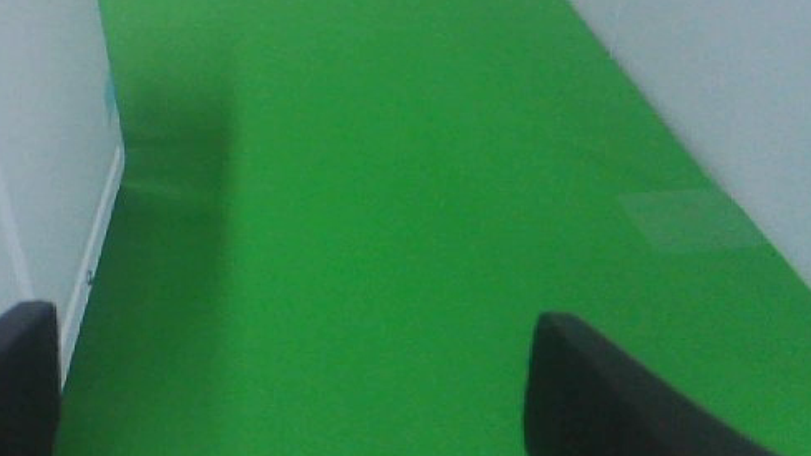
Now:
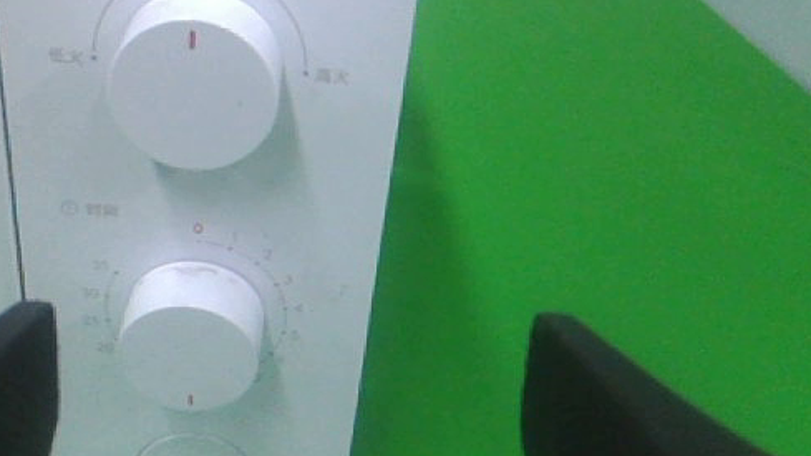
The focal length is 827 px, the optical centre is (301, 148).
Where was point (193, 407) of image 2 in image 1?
out of view
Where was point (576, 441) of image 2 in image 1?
on the gripper
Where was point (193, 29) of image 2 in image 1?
out of view
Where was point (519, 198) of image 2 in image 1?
[294, 208]
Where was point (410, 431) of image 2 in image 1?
[119, 452]
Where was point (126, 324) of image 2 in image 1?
out of view
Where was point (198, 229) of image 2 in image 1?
out of view
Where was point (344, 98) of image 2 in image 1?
out of view
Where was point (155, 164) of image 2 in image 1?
out of view
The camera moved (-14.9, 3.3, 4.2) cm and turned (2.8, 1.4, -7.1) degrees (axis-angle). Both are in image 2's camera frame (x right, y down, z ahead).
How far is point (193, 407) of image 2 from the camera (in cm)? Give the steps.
Same point in image 1: out of view, so can't triangulate
Depth ≈ 21.6 cm
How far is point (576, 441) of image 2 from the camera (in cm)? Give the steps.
Same point in image 1: it moves with the camera, so can't triangulate
Depth ≈ 10.6 cm
